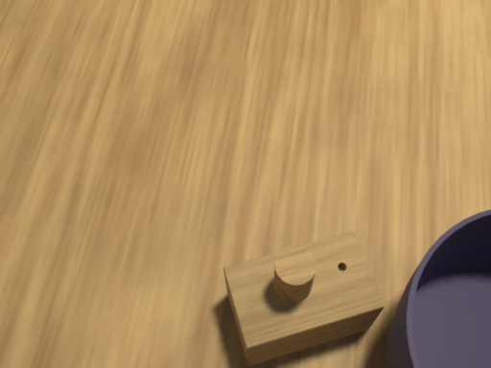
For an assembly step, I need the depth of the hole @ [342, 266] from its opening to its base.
0.6 centimeters
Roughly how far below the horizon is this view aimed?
62 deg
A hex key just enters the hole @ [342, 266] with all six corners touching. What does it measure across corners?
0.4 centimeters
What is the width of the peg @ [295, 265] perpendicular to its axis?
1.8 centimeters
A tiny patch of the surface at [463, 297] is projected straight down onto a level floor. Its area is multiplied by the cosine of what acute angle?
0 deg
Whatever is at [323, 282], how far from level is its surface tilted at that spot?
0 deg
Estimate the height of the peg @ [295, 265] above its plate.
2.7 centimeters
